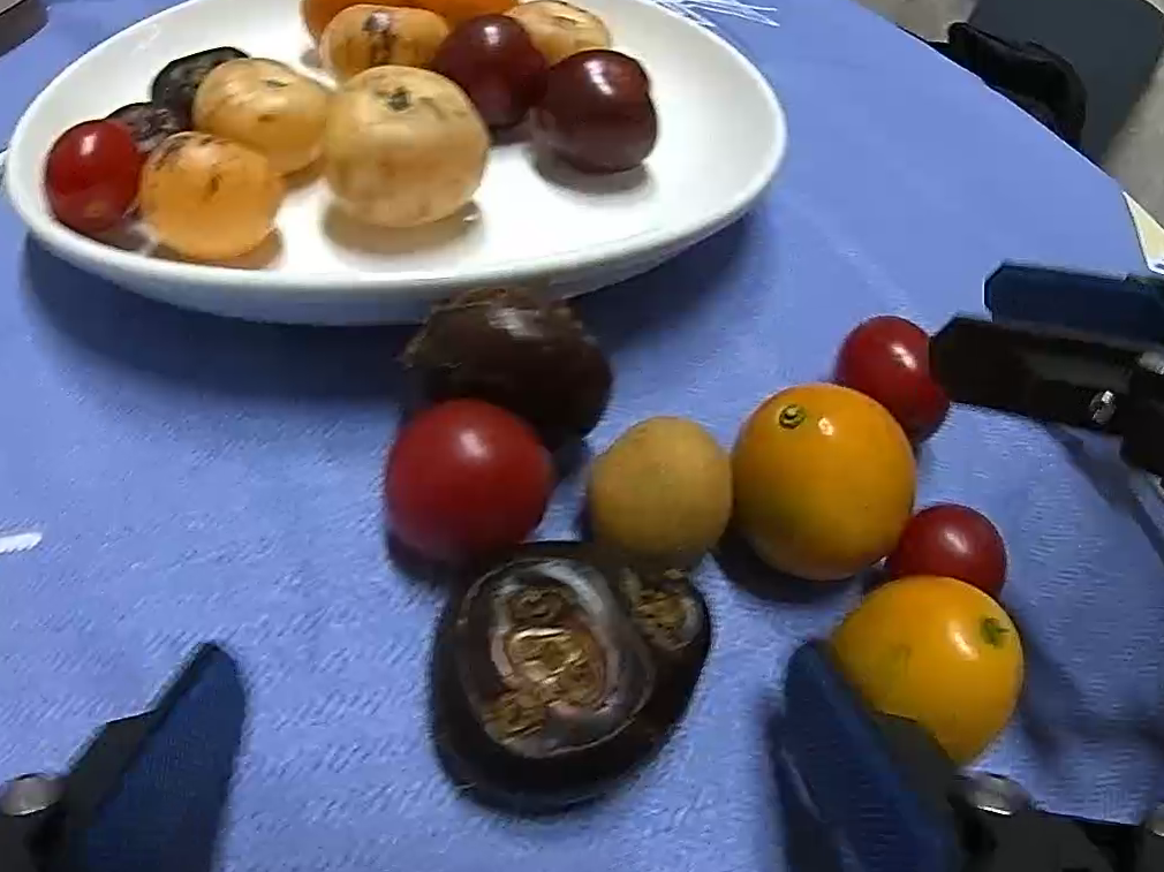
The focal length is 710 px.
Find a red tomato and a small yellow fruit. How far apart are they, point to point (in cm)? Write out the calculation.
Red tomato: pixel (467, 480), depth ~ 11.7 cm
Small yellow fruit: pixel (659, 492), depth ~ 12.2 cm
Gap across the image ~ 3.3 cm
Depth gap = 12.2 - 11.7 = 0.5 cm
Straight-line distance = sqrt(gap across the image**2 + depth gap**2) = sqrt(3.3**2 + 0.5**2) = 3.3 cm
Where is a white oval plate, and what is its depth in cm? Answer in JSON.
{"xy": [743, 175], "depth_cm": 18.0}
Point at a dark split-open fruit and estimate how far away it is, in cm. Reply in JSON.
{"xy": [571, 682], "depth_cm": 10.2}
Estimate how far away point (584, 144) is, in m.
0.19
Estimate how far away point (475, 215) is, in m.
0.20
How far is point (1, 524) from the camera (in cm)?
12.9
